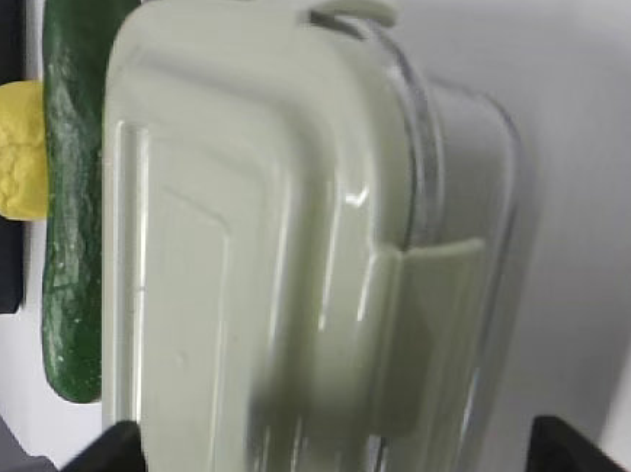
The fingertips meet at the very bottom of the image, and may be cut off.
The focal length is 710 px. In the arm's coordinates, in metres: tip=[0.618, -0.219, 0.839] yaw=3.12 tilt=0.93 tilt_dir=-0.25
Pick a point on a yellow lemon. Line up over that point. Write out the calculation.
Yellow lemon: pixel (9, 156)
Where the gripper would land: (362, 456)
Offset right in the image ~ -0.248 m
Offset up in the image ~ 0.047 m
Image right, in the arm's axes = (cos(yaw), sin(yaw)) = (cos(3.12), sin(3.12)) = (-1.000, 0.022)
Image up, in the arm's axes = (-sin(yaw), cos(yaw)) = (-0.022, -1.000)
Move = offset right * image right + offset up * image up = -0.248 * (-1.000, 0.022) + 0.047 * (-0.022, -1.000) = (0.247, -0.052) m
Target = tip + move = (0.618, -0.219) + (0.247, -0.052) = (0.865, -0.271) m
Distance to move = sqrt(0.247**2 + (-0.052)**2) = 0.252 m
Lined up before moving (within 0.02 m)? 0.252 >= 0.02, so no
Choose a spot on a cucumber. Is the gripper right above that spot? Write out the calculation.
Cucumber: pixel (80, 23)
Where the gripper would land: (362, 456)
Offset right in the image ~ -0.169 m
Offset up in the image ~ 0.091 m
Image right, in the arm's axes = (cos(yaw), sin(yaw)) = (cos(3.12), sin(3.12)) = (-1.000, 0.022)
Image up, in the arm's axes = (-sin(yaw), cos(yaw)) = (-0.022, -1.000)
Move = offset right * image right + offset up * image up = -0.169 * (-1.000, 0.022) + 0.091 * (-0.022, -1.000) = (0.167, -0.095) m
Target = tip + move = (0.618, -0.219) + (0.167, -0.095) = (0.785, -0.314) m
Distance to move = sqrt(0.167**2 + (-0.095)**2) = 0.192 m
Lined up (within 0.02 m)? 0.192 >= 0.02, so no
